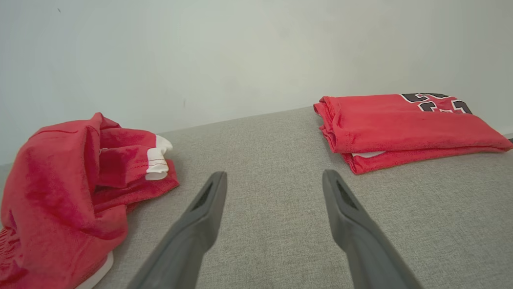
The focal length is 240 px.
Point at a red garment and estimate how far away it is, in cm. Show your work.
Location: (418, 126)
Opposite edges: (324, 135), (494, 130)
Size in pixels = sqrt((494 - 324)**2 + (135 - 130)**2) = 170 px
Actual size ~ 20.5 cm
Distance = focal length * actual size / size in pixels = 240 * 20.5 / 170 = 28.9 cm
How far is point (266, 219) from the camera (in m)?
0.222
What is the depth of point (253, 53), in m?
0.565
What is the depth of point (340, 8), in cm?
53.6
